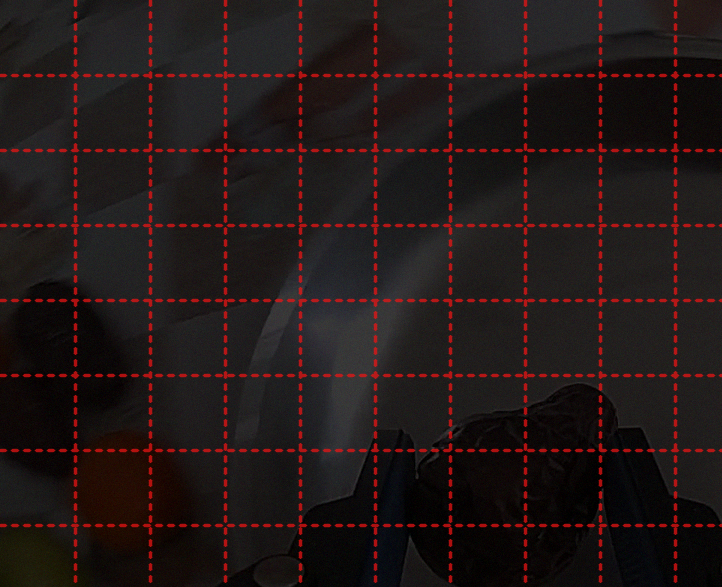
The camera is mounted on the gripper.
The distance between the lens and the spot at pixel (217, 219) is 0.247 metres.
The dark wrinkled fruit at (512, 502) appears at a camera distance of 0.108 metres.
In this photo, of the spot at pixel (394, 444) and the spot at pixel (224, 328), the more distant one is the spot at pixel (224, 328).
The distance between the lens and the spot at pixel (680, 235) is 0.180 metres.
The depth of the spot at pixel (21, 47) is 0.363 metres.
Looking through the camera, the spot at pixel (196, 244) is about 0.247 metres away.
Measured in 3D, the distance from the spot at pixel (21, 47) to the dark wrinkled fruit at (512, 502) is 0.401 metres.
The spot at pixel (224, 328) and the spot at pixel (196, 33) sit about 0.145 metres from each other.
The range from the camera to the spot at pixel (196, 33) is 0.287 metres.
